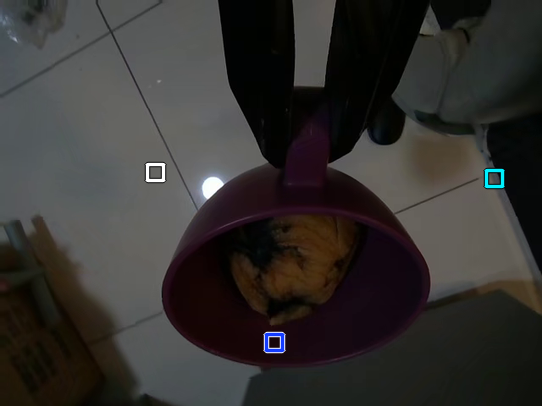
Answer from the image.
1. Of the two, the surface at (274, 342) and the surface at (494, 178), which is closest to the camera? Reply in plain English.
Looking at the surface at (274, 342) and the surface at (494, 178), the camera sits closer to the surface at (274, 342).
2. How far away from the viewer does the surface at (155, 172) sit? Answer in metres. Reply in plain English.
The photo places the surface at (155, 172) at a depth of 0.657 metres.
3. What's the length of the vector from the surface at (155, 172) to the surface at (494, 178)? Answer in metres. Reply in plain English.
The real-world distance between the surface at (155, 172) and the surface at (494, 178) is approximately 0.639 metres.
